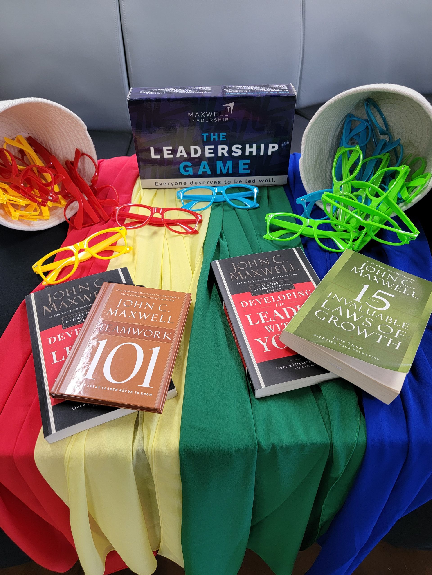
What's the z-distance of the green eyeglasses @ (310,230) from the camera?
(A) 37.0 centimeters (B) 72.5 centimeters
B
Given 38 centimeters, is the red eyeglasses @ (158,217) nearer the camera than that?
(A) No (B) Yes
A
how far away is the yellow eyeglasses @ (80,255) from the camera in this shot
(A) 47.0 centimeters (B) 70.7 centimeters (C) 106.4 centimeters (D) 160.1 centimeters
B
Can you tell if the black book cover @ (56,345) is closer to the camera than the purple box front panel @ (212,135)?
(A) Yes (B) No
A
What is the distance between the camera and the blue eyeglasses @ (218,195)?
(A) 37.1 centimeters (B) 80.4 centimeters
B
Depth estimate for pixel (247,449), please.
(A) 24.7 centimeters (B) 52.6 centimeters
B
